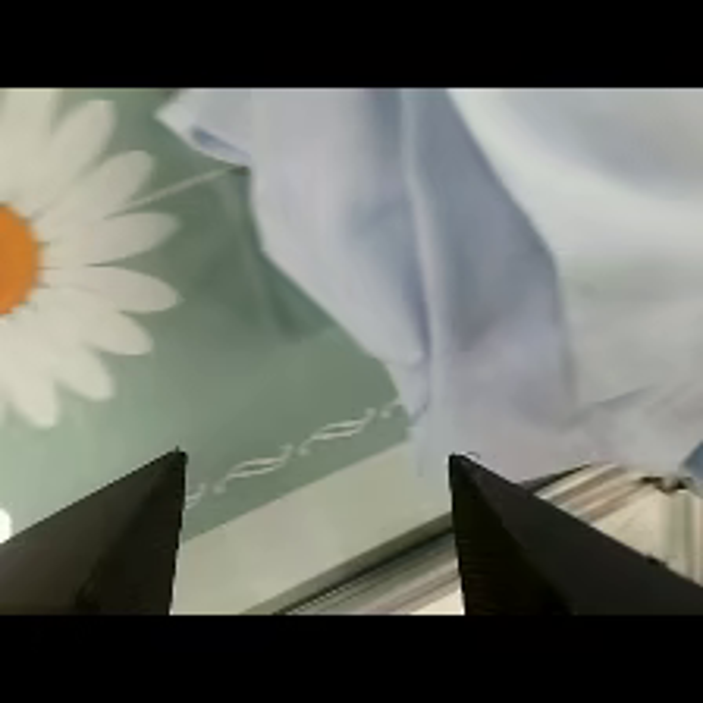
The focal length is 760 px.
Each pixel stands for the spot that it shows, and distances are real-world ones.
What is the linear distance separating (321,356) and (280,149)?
3.05 inches

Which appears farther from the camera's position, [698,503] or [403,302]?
[698,503]

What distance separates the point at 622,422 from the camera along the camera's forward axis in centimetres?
34.4

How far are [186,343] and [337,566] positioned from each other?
0.413 feet

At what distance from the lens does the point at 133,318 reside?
25.1 centimetres

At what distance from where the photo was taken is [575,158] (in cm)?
27.7

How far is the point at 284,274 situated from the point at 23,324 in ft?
0.283

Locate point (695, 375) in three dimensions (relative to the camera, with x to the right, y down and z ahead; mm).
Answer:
(168, 5, 345)

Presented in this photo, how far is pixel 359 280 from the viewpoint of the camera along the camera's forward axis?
0.271 m

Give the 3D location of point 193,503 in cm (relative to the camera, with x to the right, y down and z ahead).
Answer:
(-5.1, 5.3, 28.8)

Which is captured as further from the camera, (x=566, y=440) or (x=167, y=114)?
(x=566, y=440)

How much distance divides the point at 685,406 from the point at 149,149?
268 millimetres

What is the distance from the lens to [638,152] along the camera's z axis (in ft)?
0.933

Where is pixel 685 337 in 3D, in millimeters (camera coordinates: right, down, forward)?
(158, -12, 333)

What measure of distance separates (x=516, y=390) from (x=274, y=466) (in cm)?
10.6

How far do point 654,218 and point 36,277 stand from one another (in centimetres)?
23.3

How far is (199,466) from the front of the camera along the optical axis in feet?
0.925

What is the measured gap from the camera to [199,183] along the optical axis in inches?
9.38

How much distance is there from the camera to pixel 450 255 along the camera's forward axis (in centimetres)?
27.9

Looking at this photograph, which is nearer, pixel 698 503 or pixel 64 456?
pixel 64 456

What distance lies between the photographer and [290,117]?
0.238 meters
